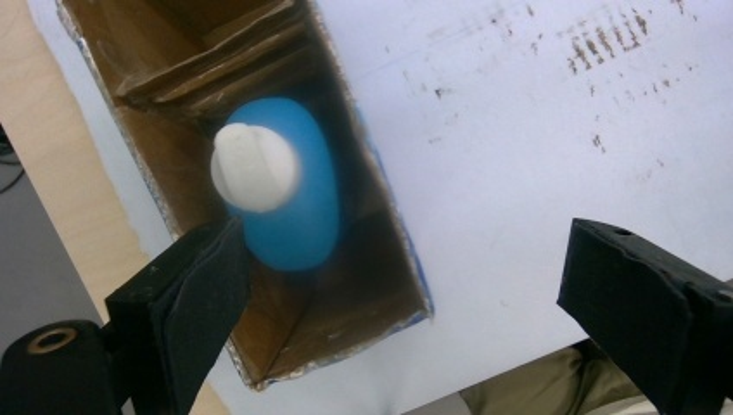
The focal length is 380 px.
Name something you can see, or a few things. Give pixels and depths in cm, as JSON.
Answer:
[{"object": "white cap", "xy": [280, 185], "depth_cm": 14.2}]

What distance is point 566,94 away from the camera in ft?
1.06

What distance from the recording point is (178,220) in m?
0.18

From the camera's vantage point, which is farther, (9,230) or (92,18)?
(9,230)

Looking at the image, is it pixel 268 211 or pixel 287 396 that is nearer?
pixel 268 211

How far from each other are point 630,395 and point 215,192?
528mm

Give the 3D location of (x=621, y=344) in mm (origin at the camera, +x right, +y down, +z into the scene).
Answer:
(52, 28, 76)

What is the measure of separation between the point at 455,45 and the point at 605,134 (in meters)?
0.15

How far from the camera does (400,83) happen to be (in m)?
0.33

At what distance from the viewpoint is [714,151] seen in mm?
324

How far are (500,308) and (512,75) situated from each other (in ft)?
0.68

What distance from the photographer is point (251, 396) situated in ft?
1.16

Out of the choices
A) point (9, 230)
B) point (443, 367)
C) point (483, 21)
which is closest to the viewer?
point (483, 21)

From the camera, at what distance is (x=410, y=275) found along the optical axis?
0.17 meters

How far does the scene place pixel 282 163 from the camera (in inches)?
5.53

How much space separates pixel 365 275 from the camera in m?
0.30

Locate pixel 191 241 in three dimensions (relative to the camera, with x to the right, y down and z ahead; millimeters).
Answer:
(-38, 7, 80)

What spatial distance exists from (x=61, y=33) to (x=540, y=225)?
1.536ft
